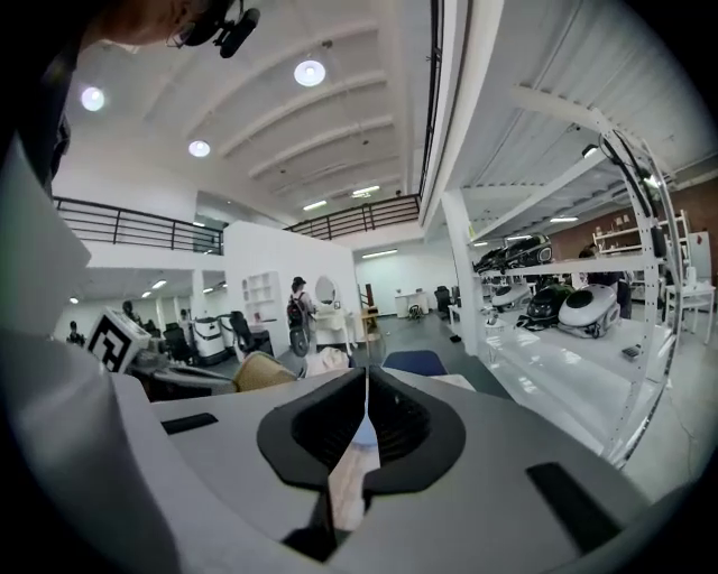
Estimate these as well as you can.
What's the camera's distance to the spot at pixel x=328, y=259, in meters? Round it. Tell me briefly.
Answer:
Relative to the camera, the spot at pixel x=328, y=259 sits at a depth of 3.5 m.
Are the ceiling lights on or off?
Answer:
The ceiling lights are on.
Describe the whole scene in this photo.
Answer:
The photo shows a large white indoor space with a high ceiling, round hanging lights and an upper level with dark railings. White metal shelves holding bags and rounded grey-and-black items stand on the right, while chairs, tables and a person in a hat are further back. A grey gripper with black jaws fills the foreground.
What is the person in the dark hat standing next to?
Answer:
The person is standing next to a white table with a round mirror above it.
